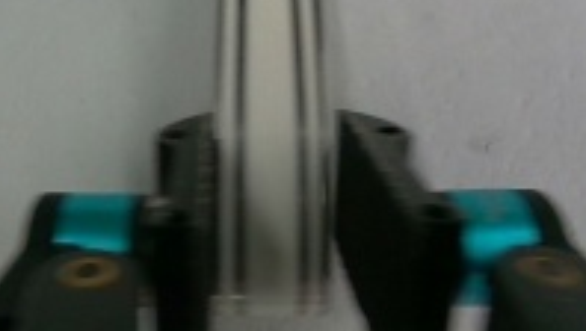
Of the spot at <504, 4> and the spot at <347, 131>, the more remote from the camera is the spot at <504, 4>.
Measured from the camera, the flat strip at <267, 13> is 0.089 meters away.
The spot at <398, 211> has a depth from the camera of 0.074 meters.
